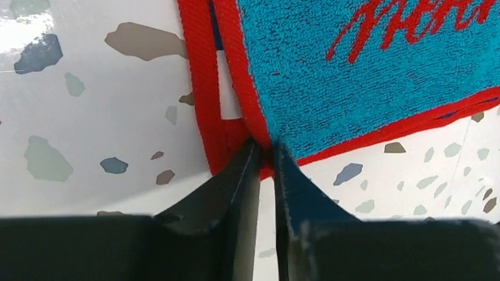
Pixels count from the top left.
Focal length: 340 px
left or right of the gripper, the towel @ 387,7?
Pretty sure it's right.
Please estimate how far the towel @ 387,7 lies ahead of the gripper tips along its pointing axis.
Roughly 3.4 cm ahead of the tips.
